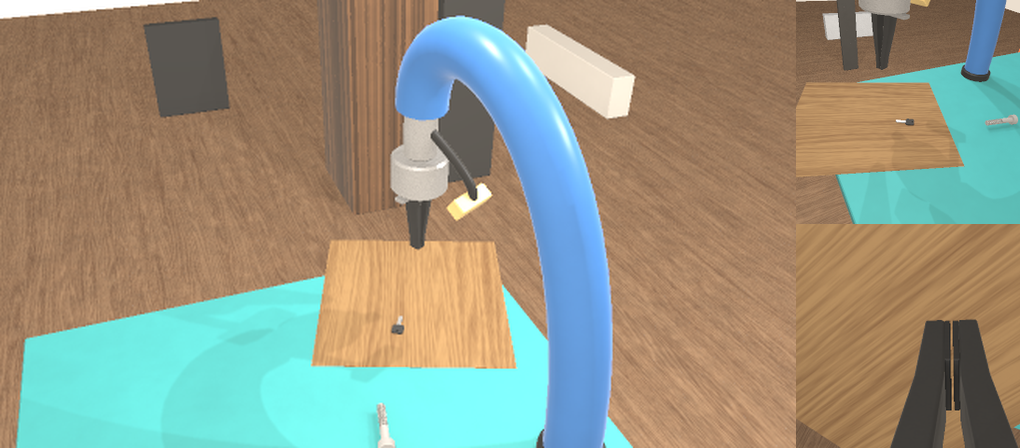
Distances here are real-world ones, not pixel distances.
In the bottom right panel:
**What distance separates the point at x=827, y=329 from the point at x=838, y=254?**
53 millimeters

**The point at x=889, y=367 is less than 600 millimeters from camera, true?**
Yes

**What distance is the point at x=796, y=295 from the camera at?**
278 millimeters

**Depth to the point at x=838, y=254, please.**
260 millimeters

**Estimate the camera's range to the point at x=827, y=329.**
292 millimeters

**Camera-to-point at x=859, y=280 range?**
269 millimeters

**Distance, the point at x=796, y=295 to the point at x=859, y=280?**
39 millimeters

